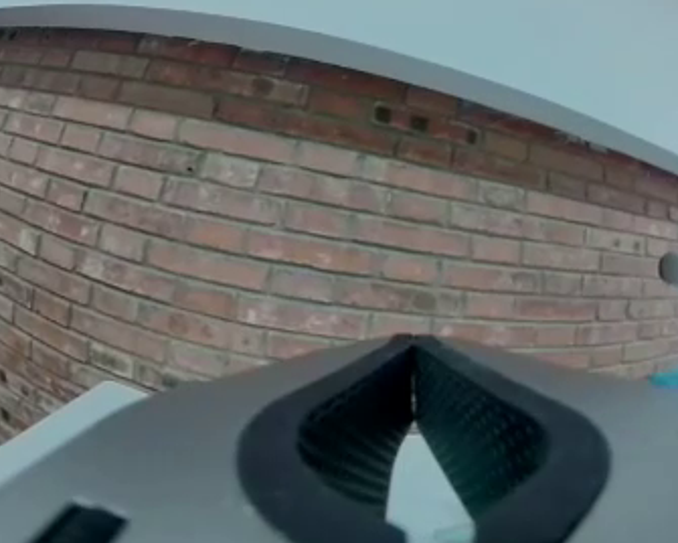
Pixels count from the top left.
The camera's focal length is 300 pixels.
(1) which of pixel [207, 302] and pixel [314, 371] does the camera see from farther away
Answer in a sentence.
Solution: Of the two, pixel [207, 302] and pixel [314, 371], the farther is pixel [207, 302].
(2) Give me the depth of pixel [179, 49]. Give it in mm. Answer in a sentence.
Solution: Relative to the camera, pixel [179, 49] sits at a depth of 526 mm.
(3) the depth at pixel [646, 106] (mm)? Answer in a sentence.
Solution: The camera's distance to pixel [646, 106] comes out to 395 mm.
